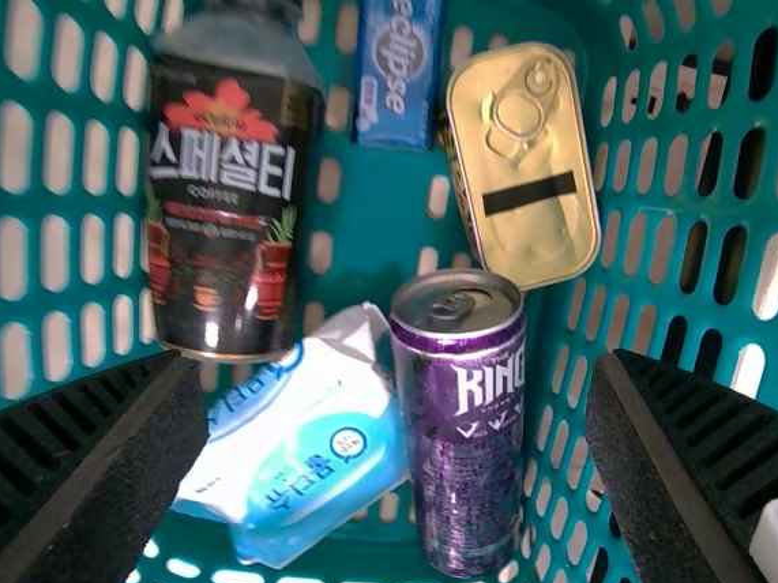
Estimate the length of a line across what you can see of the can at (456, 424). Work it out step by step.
Real size ≈ 5.0 cm
Edges: (406, 424), (522, 424)
Size in pixels = 522 - 406 = 116 px
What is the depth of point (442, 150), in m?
0.269
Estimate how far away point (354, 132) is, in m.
0.243
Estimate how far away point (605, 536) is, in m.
0.214
